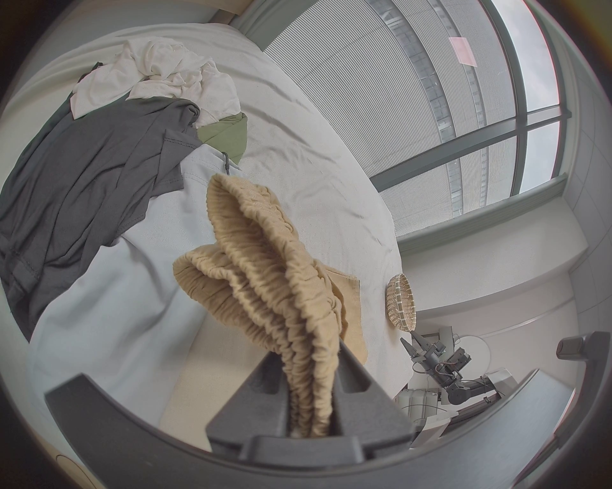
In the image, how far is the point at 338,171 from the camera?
648 mm

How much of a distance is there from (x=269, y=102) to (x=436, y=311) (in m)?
2.432

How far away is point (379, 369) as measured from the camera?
449 millimetres

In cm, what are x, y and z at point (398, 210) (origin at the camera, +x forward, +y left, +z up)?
(153.5, -95.4, 35.4)

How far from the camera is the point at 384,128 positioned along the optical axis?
3.252 feet

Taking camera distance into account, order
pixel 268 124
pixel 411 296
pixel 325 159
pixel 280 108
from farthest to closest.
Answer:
pixel 411 296
pixel 325 159
pixel 280 108
pixel 268 124

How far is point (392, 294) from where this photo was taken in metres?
0.619

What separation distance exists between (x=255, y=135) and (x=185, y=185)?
0.793ft

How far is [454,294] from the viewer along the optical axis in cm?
141.7

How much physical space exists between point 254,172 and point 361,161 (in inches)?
49.65

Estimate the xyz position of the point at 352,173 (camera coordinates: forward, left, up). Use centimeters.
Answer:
(83.1, -25.8, 39.3)

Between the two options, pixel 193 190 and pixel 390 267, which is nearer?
pixel 193 190

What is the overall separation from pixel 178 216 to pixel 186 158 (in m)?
0.077

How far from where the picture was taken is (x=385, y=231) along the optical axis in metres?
1.033

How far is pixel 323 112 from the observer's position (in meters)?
0.941

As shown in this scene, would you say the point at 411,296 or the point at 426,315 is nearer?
the point at 411,296

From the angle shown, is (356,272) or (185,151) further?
(356,272)

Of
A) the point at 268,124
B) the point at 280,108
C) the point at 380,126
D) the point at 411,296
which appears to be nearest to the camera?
the point at 268,124

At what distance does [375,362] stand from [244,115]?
0.764m

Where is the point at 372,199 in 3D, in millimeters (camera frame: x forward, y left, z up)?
(996, -432, 298)

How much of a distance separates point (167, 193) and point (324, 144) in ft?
2.133

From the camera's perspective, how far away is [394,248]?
1.135m

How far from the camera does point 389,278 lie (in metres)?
0.784
